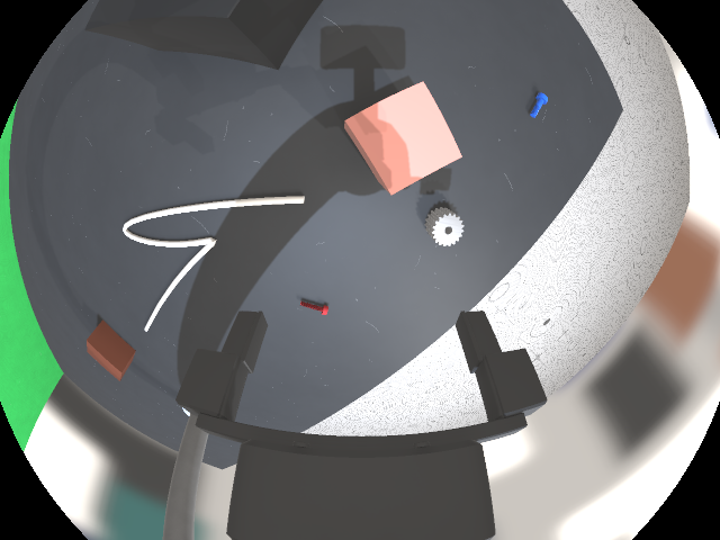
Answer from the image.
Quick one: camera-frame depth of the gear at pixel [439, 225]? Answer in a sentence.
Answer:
Relative to the camera, the gear at pixel [439, 225] sits at a depth of 7.2 in.
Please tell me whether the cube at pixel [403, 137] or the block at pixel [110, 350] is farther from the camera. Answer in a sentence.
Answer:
Between the block at pixel [110, 350] and the cube at pixel [403, 137], the one that lies farther from the camera is the block.
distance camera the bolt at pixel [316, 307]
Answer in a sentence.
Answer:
The bolt at pixel [316, 307] appears at a camera distance of 9.1 in.
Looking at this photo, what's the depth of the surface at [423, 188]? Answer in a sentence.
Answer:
The z-distance from the camera to the surface at [423, 188] is 7.3 in.
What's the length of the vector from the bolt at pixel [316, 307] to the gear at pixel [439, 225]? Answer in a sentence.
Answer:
The gear at pixel [439, 225] lies at a distance from the bolt at pixel [316, 307] of about 5.5 in.
